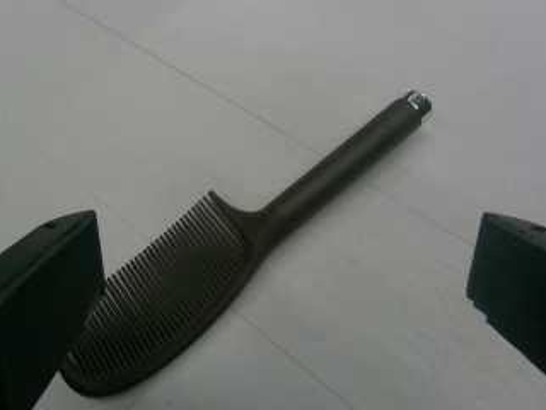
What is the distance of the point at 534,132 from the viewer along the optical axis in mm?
205

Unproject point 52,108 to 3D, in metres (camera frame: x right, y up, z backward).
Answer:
(-0.138, 0.060, -0.222)

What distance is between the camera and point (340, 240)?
7.24 inches

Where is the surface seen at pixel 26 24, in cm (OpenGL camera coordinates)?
(-17.6, 12.9, -25.2)

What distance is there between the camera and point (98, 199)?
196 mm

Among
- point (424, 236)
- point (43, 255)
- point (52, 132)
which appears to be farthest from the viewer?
point (52, 132)

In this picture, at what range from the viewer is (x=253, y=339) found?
16.7cm

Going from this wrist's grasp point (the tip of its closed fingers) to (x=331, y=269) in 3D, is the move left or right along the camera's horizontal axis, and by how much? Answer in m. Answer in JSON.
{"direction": "right", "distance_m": 0.026}

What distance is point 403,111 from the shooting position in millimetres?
191

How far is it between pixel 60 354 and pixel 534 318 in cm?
9.6

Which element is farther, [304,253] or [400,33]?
[400,33]

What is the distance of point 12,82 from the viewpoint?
231mm

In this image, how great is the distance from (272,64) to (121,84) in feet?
0.312

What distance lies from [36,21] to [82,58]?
57 millimetres

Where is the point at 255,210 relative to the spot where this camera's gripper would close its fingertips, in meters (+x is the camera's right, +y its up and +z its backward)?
(-0.011, 0.005, -0.078)

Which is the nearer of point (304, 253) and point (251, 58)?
point (304, 253)

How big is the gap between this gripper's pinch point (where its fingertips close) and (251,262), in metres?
0.066

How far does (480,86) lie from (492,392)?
0.522 ft

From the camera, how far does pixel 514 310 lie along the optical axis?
84mm

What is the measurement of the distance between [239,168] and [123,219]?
2.66 inches

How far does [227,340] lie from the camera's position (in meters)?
0.167

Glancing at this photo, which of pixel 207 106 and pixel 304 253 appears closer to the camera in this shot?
pixel 304 253

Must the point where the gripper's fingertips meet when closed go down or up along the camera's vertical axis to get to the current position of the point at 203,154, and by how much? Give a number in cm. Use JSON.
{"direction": "up", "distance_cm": 3.7}

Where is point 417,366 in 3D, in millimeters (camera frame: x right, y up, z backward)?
(61, -69, -162)

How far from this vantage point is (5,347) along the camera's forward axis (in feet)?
0.182

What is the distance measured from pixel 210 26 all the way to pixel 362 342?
0.695ft

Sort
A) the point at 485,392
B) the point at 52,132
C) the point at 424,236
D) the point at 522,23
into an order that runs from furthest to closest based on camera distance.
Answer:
the point at 522,23, the point at 52,132, the point at 424,236, the point at 485,392
